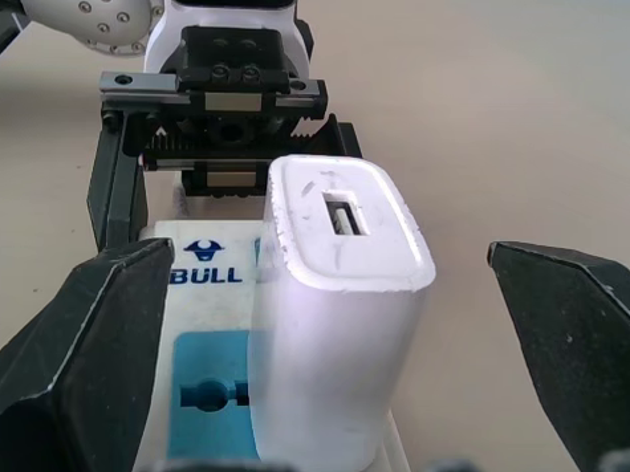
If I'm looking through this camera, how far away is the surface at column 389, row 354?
3.7 inches
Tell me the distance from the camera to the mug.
Not in frame
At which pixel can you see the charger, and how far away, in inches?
column 338, row 310, 3.4 inches
